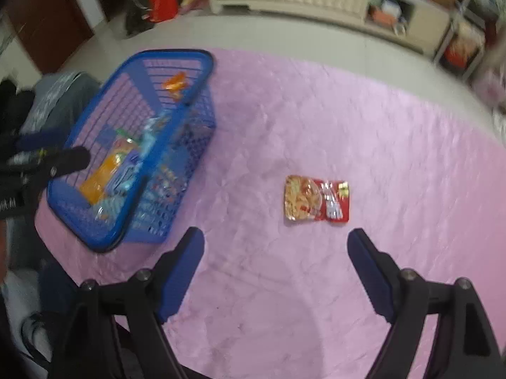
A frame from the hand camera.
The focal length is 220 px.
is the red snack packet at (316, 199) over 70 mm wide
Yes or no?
no

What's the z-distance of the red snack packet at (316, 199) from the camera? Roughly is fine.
The camera is 27 cm from the red snack packet at (316, 199).

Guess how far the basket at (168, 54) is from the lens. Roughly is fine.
Depth: 22 cm.

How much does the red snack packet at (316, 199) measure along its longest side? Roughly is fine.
Best guess, 9 cm.

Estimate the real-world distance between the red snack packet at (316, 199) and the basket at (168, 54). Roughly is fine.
Around 27 cm, point to point.

